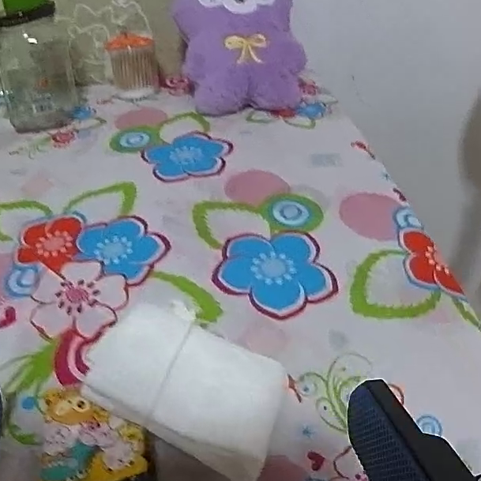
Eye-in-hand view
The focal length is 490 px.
* **the white towel at [206, 395] span:** 86 millimetres
* **the white towel at [206, 395] vs the purple plush nearer:** the white towel
* **Euclidean distance the white towel at [206, 395] to the purple plush at [232, 9]:** 423 millimetres
